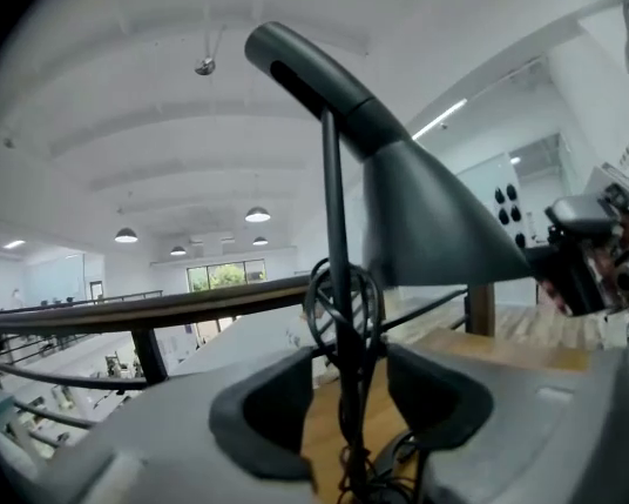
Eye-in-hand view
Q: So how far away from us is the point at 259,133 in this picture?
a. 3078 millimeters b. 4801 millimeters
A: a. 3078 millimeters
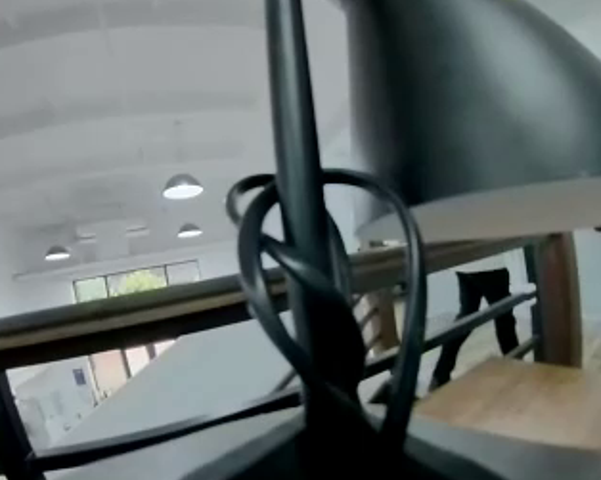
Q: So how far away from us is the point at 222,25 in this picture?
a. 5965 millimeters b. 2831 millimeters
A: b. 2831 millimeters
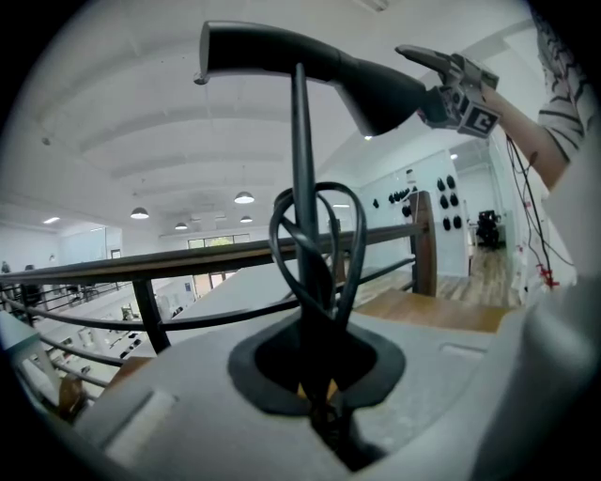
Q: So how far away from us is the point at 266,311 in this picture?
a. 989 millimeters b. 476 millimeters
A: b. 476 millimeters
